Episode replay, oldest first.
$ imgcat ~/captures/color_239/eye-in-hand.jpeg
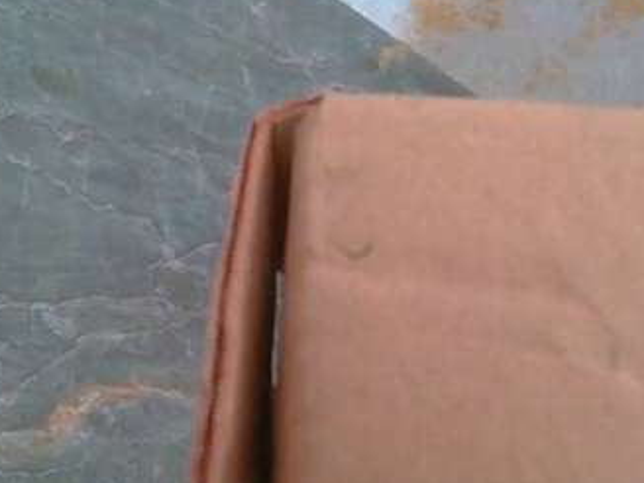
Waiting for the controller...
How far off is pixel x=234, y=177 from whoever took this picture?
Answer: 286 mm
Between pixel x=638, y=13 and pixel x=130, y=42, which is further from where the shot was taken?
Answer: Pixel x=638, y=13
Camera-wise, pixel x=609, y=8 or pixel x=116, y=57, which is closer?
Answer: Pixel x=116, y=57
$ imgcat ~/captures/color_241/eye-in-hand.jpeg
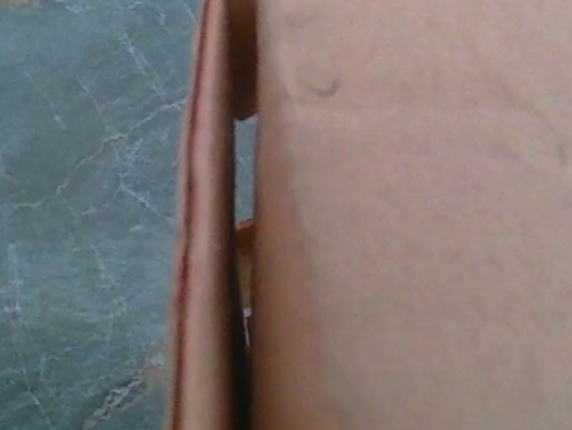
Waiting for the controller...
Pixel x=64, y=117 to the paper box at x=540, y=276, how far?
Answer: 150 mm
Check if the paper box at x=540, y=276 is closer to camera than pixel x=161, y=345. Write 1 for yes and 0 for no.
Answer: 1
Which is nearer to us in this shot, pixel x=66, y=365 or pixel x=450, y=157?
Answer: Pixel x=450, y=157
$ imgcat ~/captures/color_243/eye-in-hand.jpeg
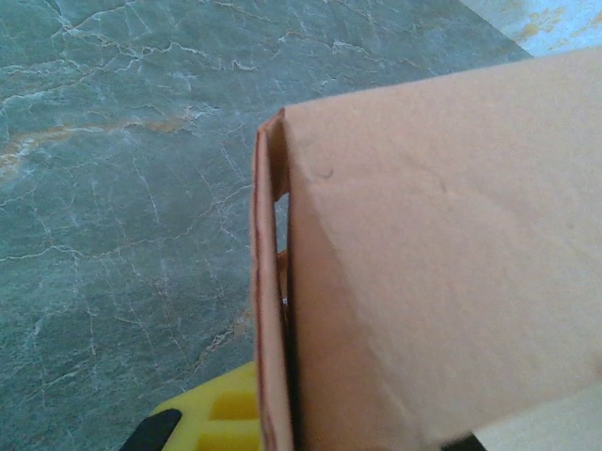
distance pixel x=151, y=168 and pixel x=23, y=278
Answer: 66 mm
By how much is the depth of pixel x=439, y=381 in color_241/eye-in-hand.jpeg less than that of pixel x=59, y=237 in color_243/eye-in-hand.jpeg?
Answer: 93 mm
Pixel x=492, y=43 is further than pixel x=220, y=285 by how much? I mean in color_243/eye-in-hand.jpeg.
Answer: 289 mm
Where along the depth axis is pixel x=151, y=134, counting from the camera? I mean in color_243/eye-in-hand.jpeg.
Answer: 170 mm
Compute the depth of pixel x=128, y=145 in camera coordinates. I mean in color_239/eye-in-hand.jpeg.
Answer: 264 mm
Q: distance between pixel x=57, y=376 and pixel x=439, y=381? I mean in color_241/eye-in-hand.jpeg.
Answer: 134 mm
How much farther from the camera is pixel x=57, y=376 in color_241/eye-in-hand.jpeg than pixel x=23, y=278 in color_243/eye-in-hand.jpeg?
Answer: 33 mm
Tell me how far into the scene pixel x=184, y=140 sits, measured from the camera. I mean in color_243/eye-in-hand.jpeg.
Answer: 179 mm
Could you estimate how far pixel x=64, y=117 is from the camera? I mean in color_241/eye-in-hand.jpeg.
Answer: 176 mm
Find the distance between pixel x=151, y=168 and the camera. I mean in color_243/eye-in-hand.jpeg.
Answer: 166 mm
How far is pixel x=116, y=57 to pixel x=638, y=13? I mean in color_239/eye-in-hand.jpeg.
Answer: 269 mm
